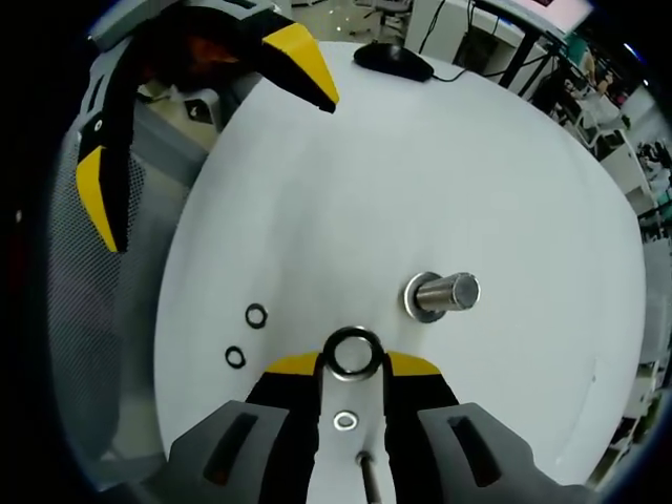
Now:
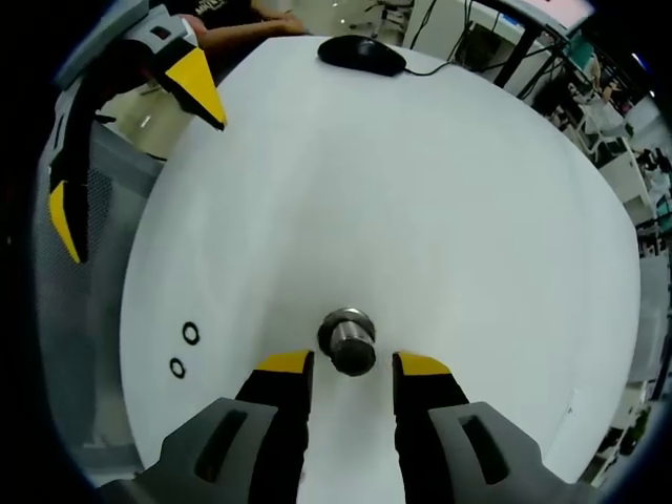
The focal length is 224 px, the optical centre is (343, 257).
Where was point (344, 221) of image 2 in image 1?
[407, 206]
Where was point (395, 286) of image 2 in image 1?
[453, 261]
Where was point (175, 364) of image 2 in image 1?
[230, 360]
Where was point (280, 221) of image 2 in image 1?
[348, 206]
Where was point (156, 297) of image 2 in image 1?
[207, 289]
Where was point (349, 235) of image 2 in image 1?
[412, 218]
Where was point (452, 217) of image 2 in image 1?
[489, 204]
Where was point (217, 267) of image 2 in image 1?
[285, 251]
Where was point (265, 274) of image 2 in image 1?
[338, 255]
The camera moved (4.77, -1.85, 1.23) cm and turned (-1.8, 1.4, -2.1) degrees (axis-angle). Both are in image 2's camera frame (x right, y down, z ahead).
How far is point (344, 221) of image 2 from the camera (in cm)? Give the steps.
Same point in image 1: (407, 206)
Lens distortion: small
Without the rotation = (407, 206) rotated by (1.8, -1.4, 2.1) degrees = (404, 201)
Disparity in x = 404 − 344 = 60 px
Pixels from centre = 404 − 343 = 61 px
Depth = (focal length × move right − pixels from centre × move ahead) ÷ disparity = (224 × 4.77 − 61 × 1.23) ÷ 60 = (1068.48 − 75.03) ÷ 60 = 993.45 ÷ 60 = 16.6 cm
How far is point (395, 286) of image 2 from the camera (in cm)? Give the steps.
Same point in image 1: (453, 261)
Lens distortion: too large to triangulate
Depth by eye ≈ 15.3 cm
